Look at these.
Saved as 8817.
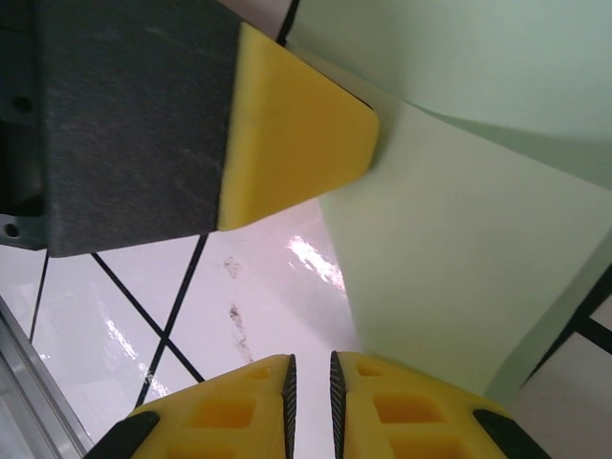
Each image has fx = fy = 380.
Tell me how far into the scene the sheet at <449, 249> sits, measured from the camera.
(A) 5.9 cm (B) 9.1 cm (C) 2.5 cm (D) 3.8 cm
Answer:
B
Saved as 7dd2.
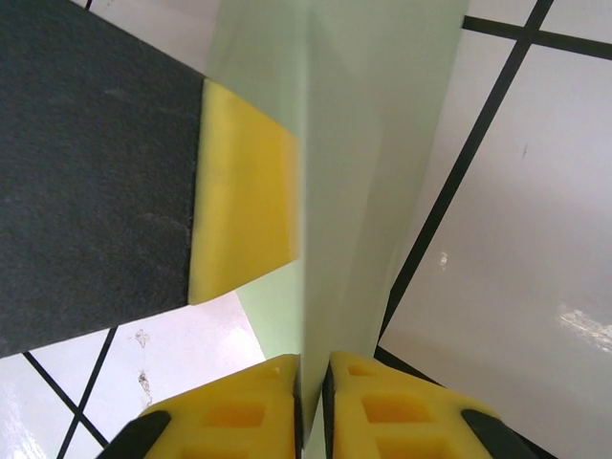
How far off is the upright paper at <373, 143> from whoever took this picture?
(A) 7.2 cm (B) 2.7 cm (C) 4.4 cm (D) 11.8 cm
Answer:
D
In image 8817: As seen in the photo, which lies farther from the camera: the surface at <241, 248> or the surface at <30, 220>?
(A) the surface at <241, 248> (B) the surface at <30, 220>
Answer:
A
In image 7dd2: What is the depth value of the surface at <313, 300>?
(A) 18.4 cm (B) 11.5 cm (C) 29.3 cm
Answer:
B
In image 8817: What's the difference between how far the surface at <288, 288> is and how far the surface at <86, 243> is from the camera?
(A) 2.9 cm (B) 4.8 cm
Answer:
B
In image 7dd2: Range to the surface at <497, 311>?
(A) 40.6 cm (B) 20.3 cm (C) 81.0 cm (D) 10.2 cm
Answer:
D
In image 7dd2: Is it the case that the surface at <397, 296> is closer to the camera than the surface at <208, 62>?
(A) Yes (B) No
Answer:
A
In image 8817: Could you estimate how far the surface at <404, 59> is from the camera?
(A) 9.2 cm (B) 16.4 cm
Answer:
A
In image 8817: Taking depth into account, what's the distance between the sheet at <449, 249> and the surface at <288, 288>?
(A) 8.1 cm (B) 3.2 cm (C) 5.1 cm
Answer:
C
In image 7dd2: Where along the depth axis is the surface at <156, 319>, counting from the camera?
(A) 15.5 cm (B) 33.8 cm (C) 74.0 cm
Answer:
A
